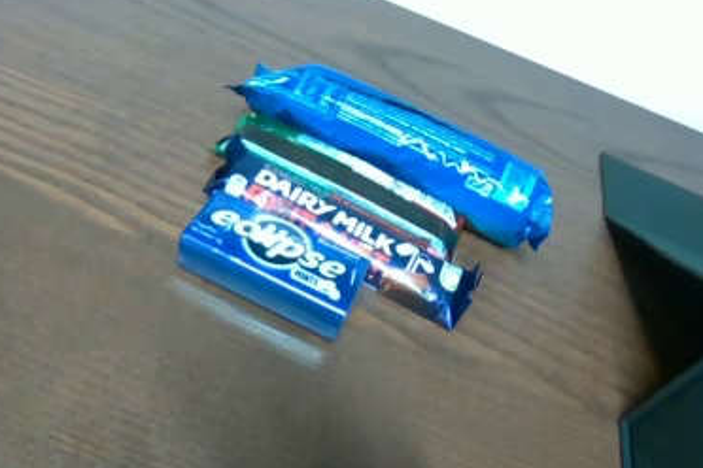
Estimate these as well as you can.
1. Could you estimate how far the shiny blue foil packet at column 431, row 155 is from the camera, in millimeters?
The depth is 316 mm.
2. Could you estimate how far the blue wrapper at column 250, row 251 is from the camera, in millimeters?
The depth is 262 mm.
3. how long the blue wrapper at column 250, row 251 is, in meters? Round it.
Roughly 0.08 m at its longest.
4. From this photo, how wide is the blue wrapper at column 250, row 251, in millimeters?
My estimate is 40 mm.
